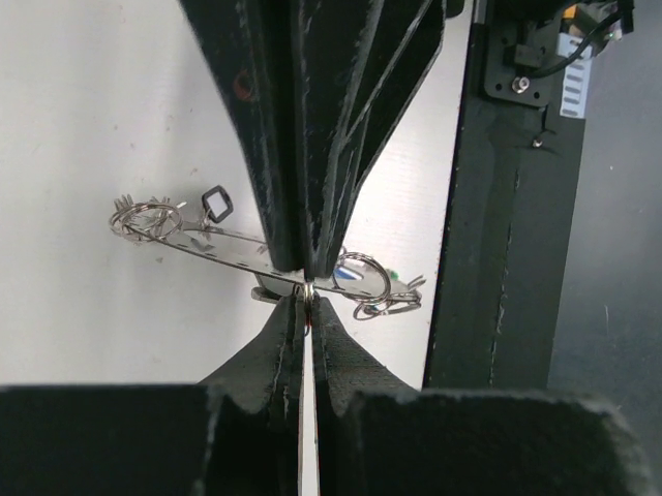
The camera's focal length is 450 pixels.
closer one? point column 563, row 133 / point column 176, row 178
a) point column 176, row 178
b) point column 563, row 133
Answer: a
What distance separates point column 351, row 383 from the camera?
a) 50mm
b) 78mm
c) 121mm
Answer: b
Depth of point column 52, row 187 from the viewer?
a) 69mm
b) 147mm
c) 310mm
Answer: c
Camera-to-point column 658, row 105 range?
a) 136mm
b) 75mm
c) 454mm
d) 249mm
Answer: c
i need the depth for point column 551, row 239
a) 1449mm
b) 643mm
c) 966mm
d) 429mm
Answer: d
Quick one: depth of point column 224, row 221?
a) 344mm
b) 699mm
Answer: a
